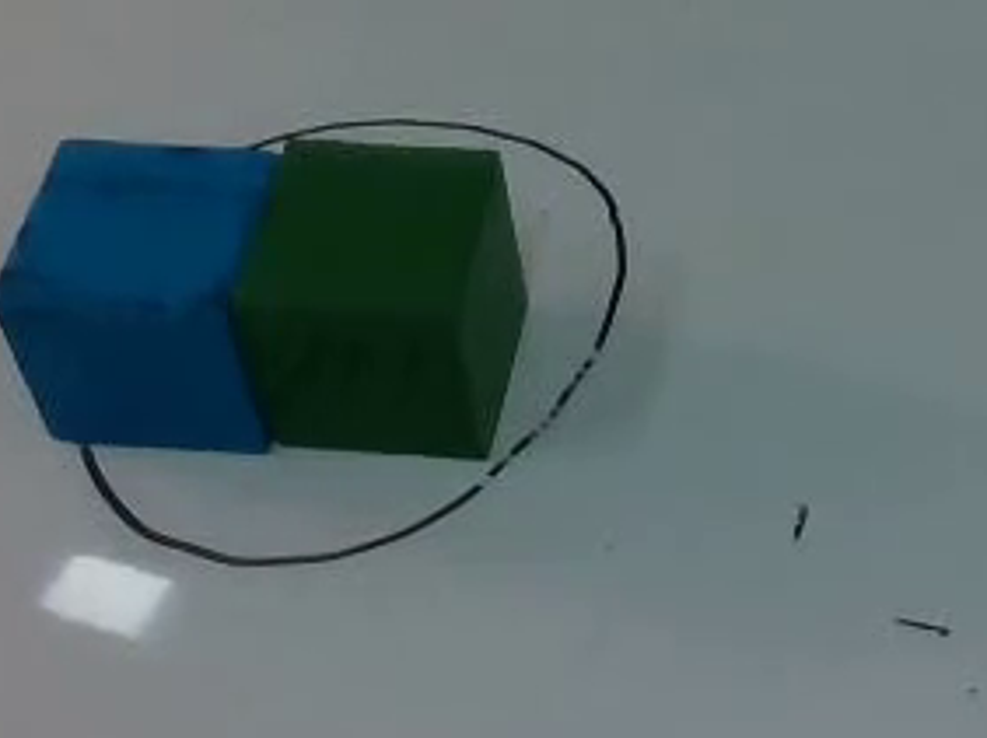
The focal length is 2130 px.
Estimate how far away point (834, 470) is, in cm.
46.6
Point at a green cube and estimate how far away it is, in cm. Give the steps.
Location: (379, 295)
Opposite edges: (367, 451), (389, 147)
Size in the image = √((389 − 367)² + (451 − 147)²) = 305 px
Actual size ≈ 6.6 cm
Distance = focal length × actual size ÷ size in the image = 2130 × 6.6 ÷ 305 = 46.1 cm
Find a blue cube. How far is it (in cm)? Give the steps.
Location: (124, 267)
Opposite edges: (129, 444), (136, 143)
Size in the image = √((136 − 129)² + (444 − 143)²) = 301 px
Actual size ≈ 6.6 cm
Distance = focal length × actual size ÷ size in the image = 2130 × 6.6 ÷ 301 = 46.7 cm
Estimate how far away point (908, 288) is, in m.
0.50
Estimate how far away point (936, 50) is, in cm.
55.7
